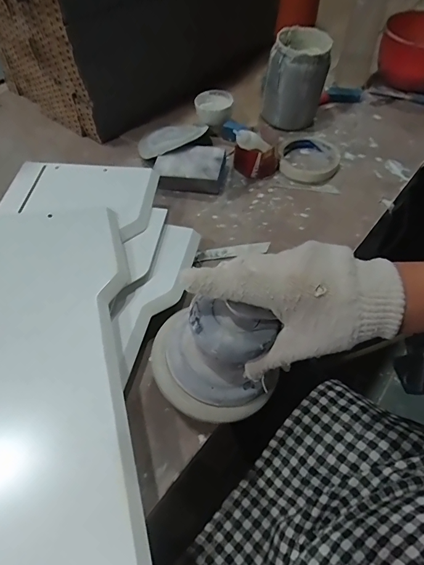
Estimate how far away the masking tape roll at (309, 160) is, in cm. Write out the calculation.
Endpoints: (279, 159), (340, 159)
Actual size ≈ 9.5 cm
Apparent size = 340 − 279 = 61 px
Focal length ≈ 380 px
Depth = focal length × actual size / apparent size = 380 × 9.5 / 61 = 59.2 cm
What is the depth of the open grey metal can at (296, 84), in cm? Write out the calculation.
Endpoints: (306, 27), (285, 131)
Actual size ≈ 17.1 cm
Apparent size = √((306 − 285)² + (131 − 27)²) = 106 px
Depth = focal length × actual size / apparent size = 380 × 17.1 / 106 = 61.3 cm
